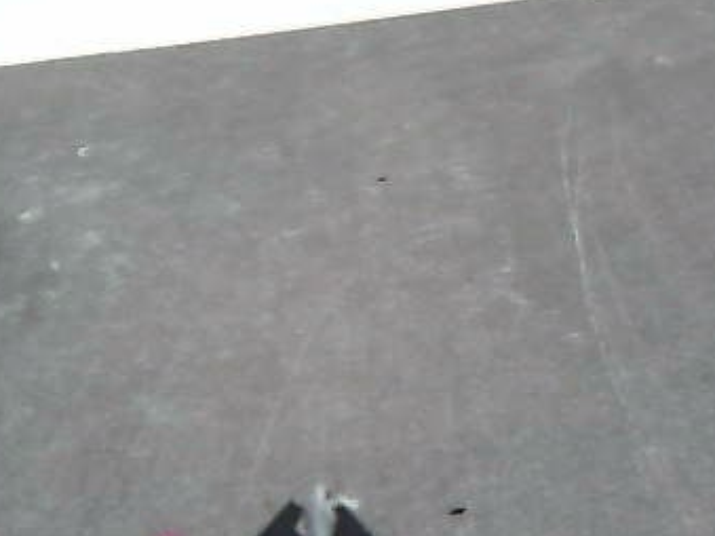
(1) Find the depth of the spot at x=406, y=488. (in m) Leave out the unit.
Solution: 0.30
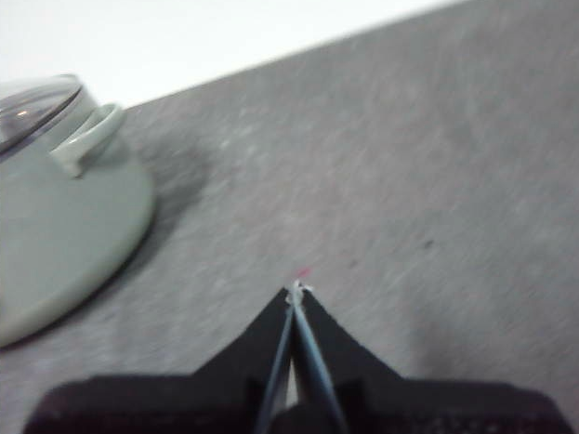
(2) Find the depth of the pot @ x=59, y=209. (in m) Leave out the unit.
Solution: 0.31
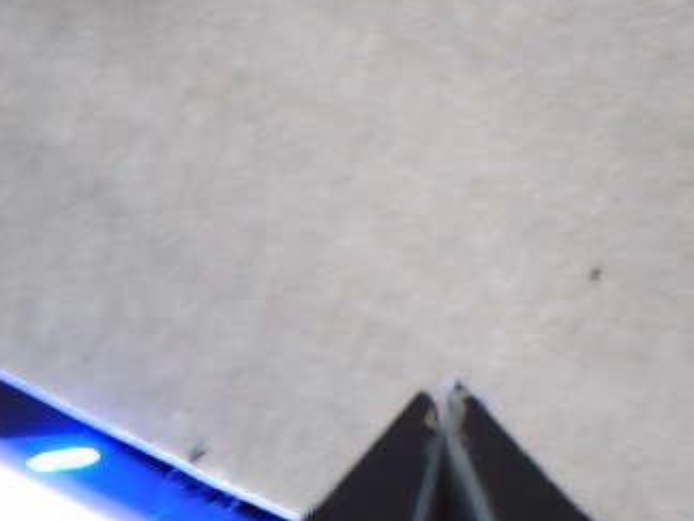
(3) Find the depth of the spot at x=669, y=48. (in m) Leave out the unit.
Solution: 0.36
